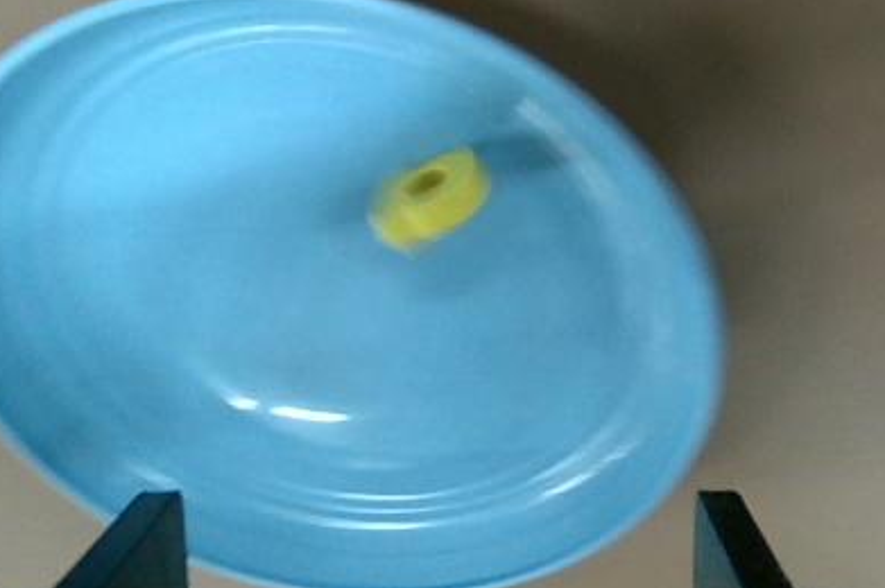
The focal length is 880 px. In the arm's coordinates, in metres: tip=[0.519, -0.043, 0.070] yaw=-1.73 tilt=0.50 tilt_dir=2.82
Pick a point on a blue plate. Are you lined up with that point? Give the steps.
Blue plate: pixel (170, 304)
Where the gripper would land: (481, 265)
Gap right in the picture ≈ -0.086 m
Gap up in the picture ≈ -0.017 m
Picture right, in the arm's axes = (cos(yaw), sin(yaw)) = (cos(-1.73), sin(-1.73)) = (-0.159, -0.987)
Picture up, in the arm's axes = (-sin(yaw), cos(yaw)) = (0.987, -0.159)
Move = gap right × picture right + gap up × picture up = -0.086 × (-0.159, -0.987) + (-0.017) × (0.987, -0.159) = (-0.003, 0.088) m
New position = tip + move = (0.519, -0.043) + (-0.003, 0.088) = (0.516, 0.045) m
Distance to move = √((-0.003)² + 0.088²) = 0.088 m
Lined up (within 0.02 m)? 0.088 ≥ 0.02, so no
